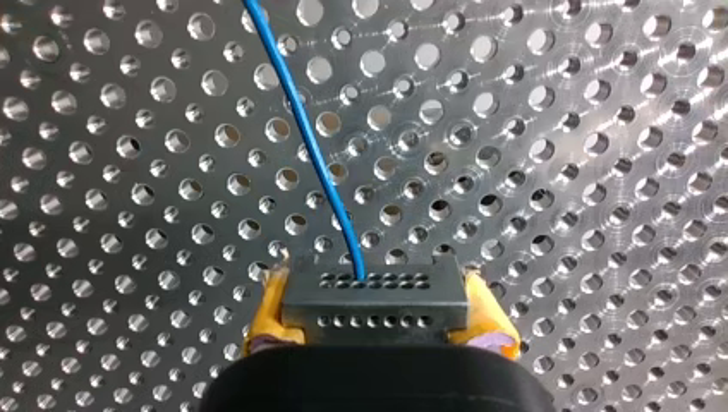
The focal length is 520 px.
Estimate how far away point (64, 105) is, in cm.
20.2
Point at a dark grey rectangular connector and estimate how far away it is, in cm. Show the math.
Location: (397, 308)
Endpoints: (283, 301), (465, 299)
Size in pixels = √((465 - 283)² + (301 - 299)²) = 182 px
True size ≈ 4.0 cm
Depth = focal length × true size / size in pixels = 520 × 4.0 / 182 = 11.4 cm
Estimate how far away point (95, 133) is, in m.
0.205
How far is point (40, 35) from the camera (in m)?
0.191
